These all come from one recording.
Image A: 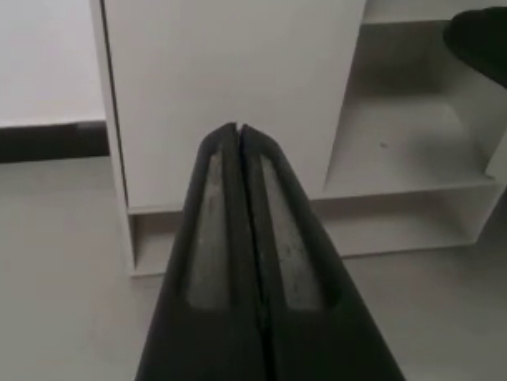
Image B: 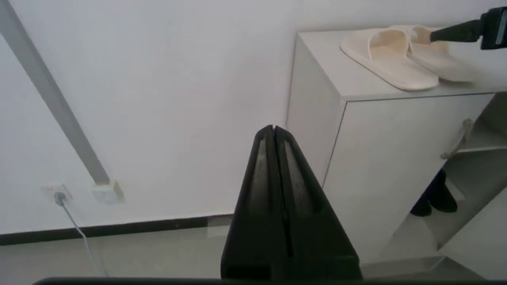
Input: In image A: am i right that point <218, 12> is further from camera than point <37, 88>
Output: no
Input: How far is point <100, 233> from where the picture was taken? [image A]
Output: About 0.71 m from the camera.
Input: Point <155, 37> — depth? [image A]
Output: Estimated at 0.45 m.
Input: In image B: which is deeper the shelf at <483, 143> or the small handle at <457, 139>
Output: The farther one is the shelf.
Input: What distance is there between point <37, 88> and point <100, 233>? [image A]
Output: They're about 0.21 m apart.
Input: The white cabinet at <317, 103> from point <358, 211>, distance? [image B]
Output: Approximately 0.25 m.
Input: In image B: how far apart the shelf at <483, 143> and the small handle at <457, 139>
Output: About 0.21 m.
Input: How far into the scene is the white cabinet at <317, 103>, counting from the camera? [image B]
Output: 0.42 m from the camera.
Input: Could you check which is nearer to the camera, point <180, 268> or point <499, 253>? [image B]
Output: Point <499, 253> is nearer.
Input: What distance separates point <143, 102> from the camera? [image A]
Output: 0.49 m or so.
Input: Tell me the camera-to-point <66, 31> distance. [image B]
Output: Somewhere near 0.47 m.
